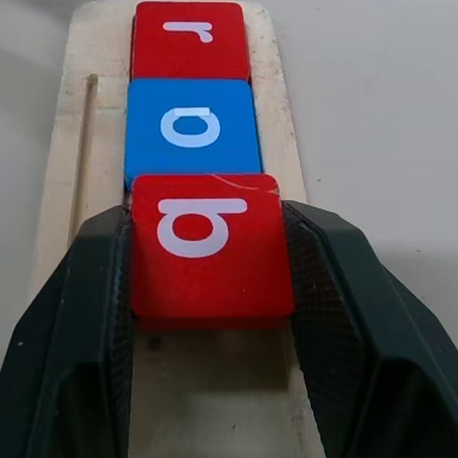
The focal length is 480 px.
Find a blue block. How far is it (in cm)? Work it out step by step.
Position in the image: (188, 127)
Edges: (127, 134), (254, 119)
Apparent size = sqrt((254 - 127)^2 + (134 - 119)^2) = 128 px
Physical size ≈ 3.1 cm
Depth = focal length * physical size / apparent size = 480 * 3.1 / 128 = 11.6 cm
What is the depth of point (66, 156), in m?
0.118
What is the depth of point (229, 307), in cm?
8.1
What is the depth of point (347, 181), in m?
0.117
